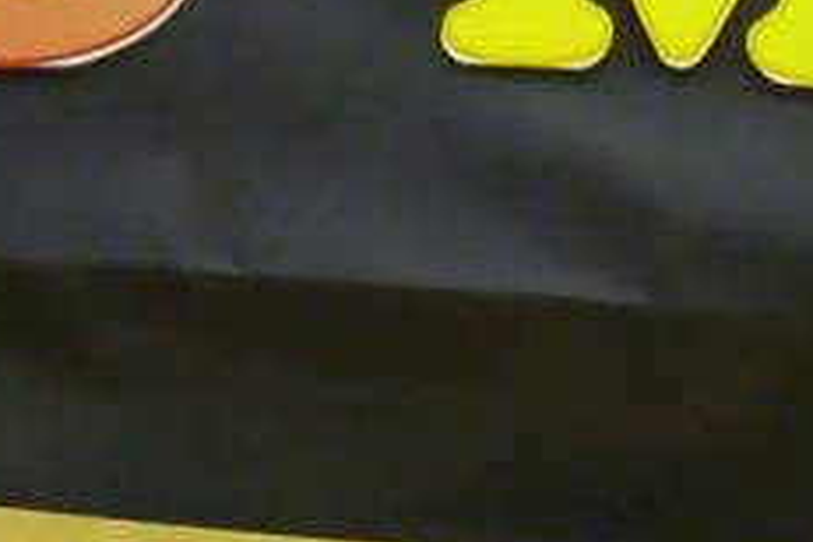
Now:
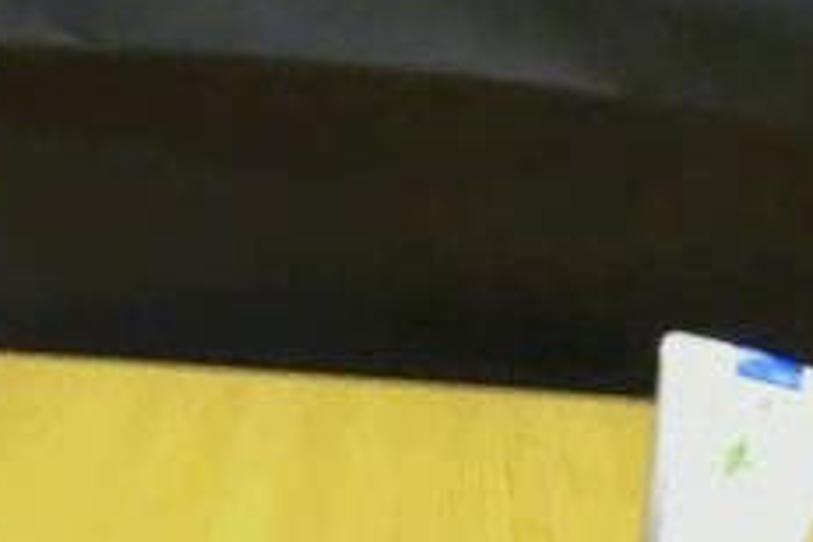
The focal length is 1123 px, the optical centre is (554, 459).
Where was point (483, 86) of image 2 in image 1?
[543, 300]
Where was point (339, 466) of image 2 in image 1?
out of view
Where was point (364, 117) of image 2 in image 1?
[454, 327]
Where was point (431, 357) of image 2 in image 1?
[513, 520]
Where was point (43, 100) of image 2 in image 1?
[210, 312]
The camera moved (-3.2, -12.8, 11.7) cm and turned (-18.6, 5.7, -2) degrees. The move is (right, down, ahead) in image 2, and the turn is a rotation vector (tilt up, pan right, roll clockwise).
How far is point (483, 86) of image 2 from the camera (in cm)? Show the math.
Match in image 1: (543, 300)
Lens distortion: too large to triangulate
Estimated depth ≈ 48.9 cm
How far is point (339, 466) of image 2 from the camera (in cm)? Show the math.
Match in image 1: out of view, so can't triangulate
Estimated depth ≈ 50.2 cm
